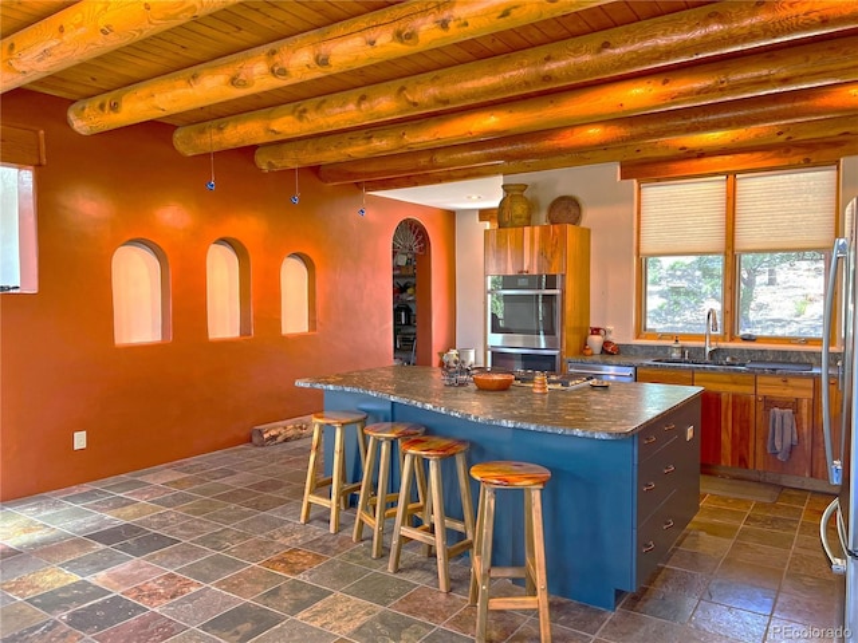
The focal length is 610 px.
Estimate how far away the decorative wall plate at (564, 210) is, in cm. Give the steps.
Edge pixels: (547, 210), (582, 210)
Real size ≈ 33.2 cm
Size in pixels = 582 - 547 = 35 px
Distance from the camera = focal length × real size / size in pixels = 610 × 33.2 / 35 = 578.6 cm
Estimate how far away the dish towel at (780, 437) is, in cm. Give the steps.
Edge pixels: (784, 408), (781, 461)
Real size ≈ 37.9 cm
Size in pixels = √((784 - 781)² + (461 - 408)²) = 53 px
Distance from the camera = focal length × real size / size in pixels = 610 × 37.9 / 53 = 436.2 cm
